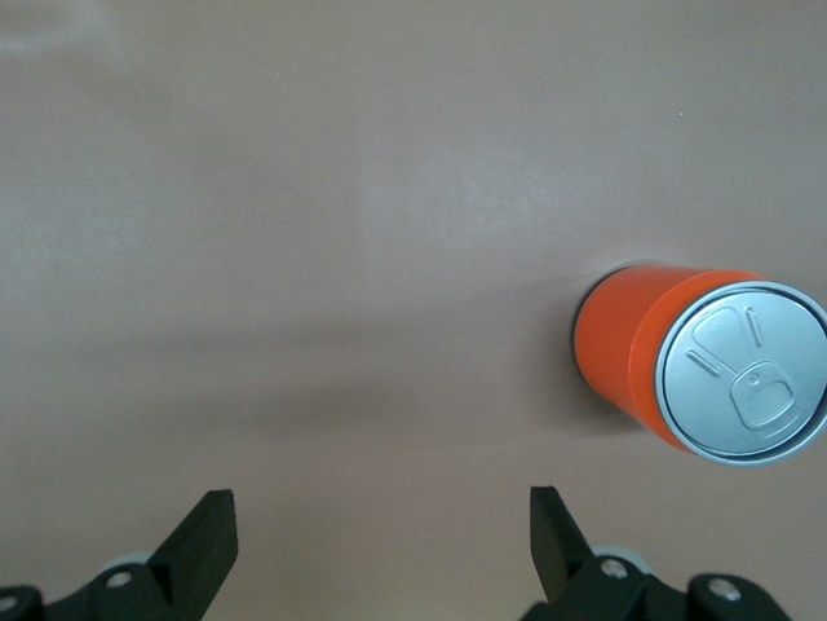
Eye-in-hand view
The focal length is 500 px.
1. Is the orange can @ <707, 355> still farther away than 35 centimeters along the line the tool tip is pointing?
No
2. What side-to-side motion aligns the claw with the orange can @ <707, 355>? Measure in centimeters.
Probably 26.6 centimeters to the right.
